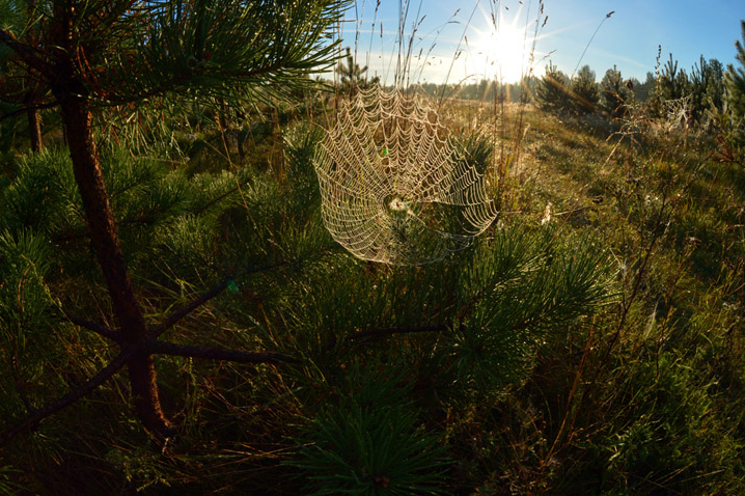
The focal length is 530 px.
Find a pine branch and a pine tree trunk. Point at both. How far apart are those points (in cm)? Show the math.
Pine branch: pixel (217, 354), depth ≈ 124.5 cm
Pine tree trunk: pixel (110, 255), depth ≈ 123.7 cm
Offset across the image ≈ 34.0 cm
Depth offset = 124.5 − 123.7 = 0.8 cm
Distance = √(offset across the image² + depth offset²) = √(34.0² + 0.8²) = 34.0 cm
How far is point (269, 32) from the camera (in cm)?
97.2
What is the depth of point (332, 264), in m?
1.512
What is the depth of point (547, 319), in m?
1.164
